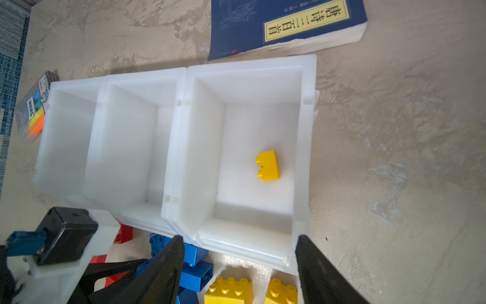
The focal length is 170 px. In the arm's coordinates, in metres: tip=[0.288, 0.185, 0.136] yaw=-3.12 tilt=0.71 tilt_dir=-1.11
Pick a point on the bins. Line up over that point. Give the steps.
Bins: pixel (252, 83)
Where the gripper would land: (272, 210)
Error right in the picture ≈ -0.006 m
Error up in the picture ≈ 0.123 m
Picture right, in the arm's axes = (cos(yaw), sin(yaw)) = (cos(-3.12), sin(-3.12)) = (-1.000, -0.022)
Picture up, in the arm's axes = (-sin(yaw), cos(yaw)) = (0.022, -1.000)
Move = error right × picture right + error up × picture up = -0.006 × (-1.000, -0.022) + 0.123 × (0.022, -1.000) = (0.009, -0.123) m
New position = tip + move = (0.288, 0.185) + (0.009, -0.123) = (0.297, 0.062) m
Distance to move = √(0.009² + (-0.123)²) = 0.123 m
Lined up already (within 0.02 m)? 0.123 ≥ 0.02, so no
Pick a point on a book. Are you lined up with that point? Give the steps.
Book: pixel (276, 23)
Where the gripper would land: (272, 210)
Error right in the picture ≈ 0.016 m
Error up in the picture ≈ 0.216 m
Picture right, in the arm's axes = (cos(yaw), sin(yaw)) = (cos(-3.12), sin(-3.12)) = (-1.000, -0.022)
Picture up, in the arm's axes = (-sin(yaw), cos(yaw)) = (0.022, -1.000)
Move = error right × picture right + error up × picture up = 0.016 × (-1.000, -0.022) + 0.216 × (0.022, -1.000) = (-0.011, -0.216) m
New position = tip + move = (0.288, 0.185) + (-0.011, -0.216) = (0.277, -0.031) m
Distance to move = √((-0.011)² + (-0.216)²) = 0.216 m
Lined up (within 0.02 m)? 0.216 ≥ 0.02, so no
